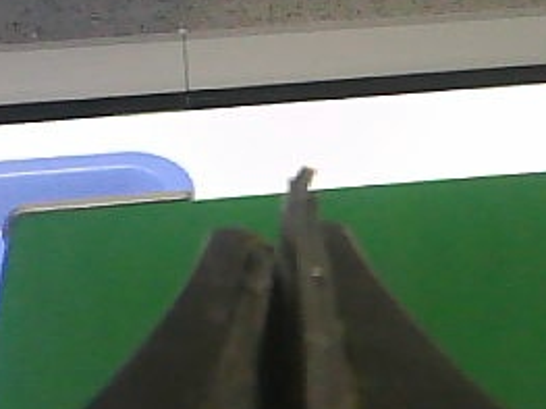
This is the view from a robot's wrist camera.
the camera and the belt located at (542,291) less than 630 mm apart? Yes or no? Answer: yes
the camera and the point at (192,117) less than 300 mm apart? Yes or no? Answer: no
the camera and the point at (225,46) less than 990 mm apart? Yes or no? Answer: yes
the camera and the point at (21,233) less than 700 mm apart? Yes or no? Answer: yes
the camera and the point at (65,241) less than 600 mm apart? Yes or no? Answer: yes
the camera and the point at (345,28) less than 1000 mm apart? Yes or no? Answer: yes
